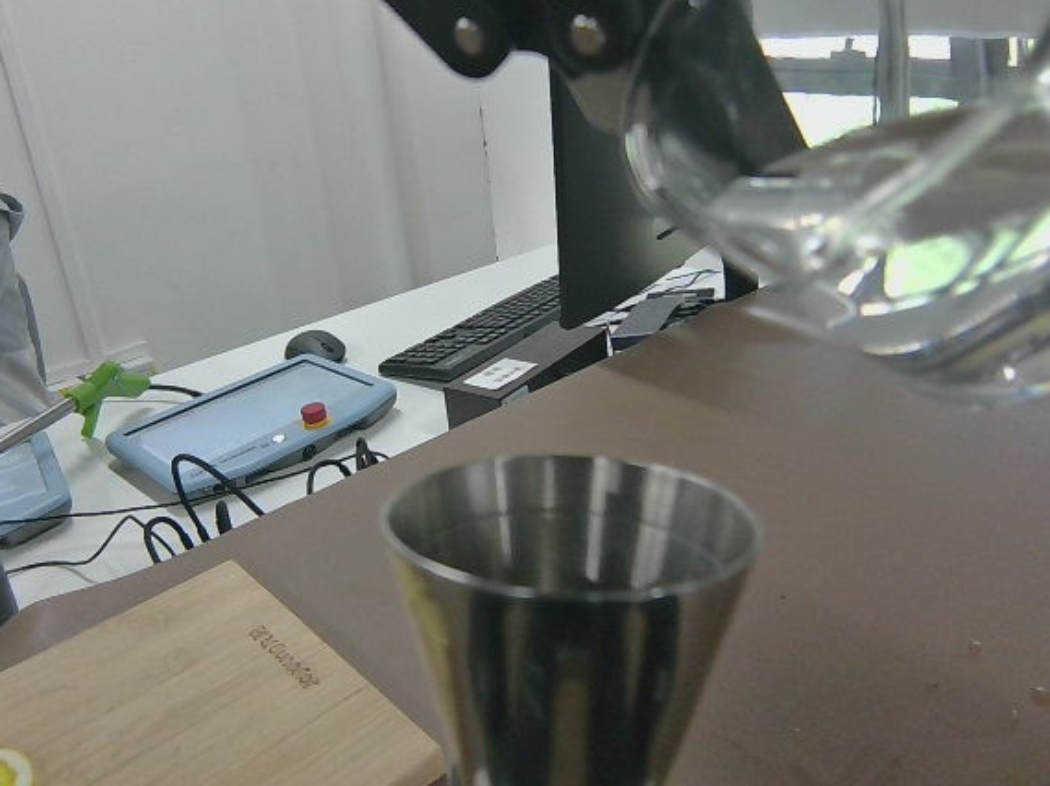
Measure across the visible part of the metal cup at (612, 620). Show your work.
True size: about 3.6 cm
Edges: (414, 620), (727, 620)
Size in pixels = 727 - 414 = 313 px
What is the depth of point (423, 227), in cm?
262.7
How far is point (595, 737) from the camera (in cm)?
9.8
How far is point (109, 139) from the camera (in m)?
2.373
